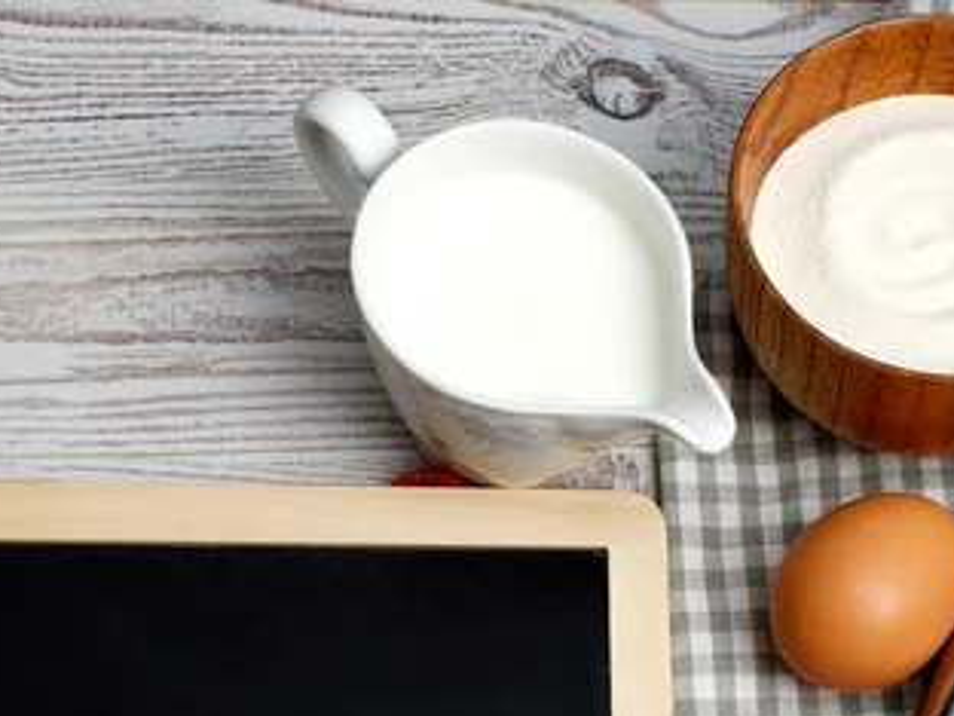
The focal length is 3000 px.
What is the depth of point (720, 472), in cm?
80.5
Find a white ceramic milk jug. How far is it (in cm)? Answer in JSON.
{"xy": [515, 289], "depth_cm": 74.7}
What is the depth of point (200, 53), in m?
0.846
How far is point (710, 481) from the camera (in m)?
0.804
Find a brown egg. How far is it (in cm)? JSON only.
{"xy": [869, 592], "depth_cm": 74.7}
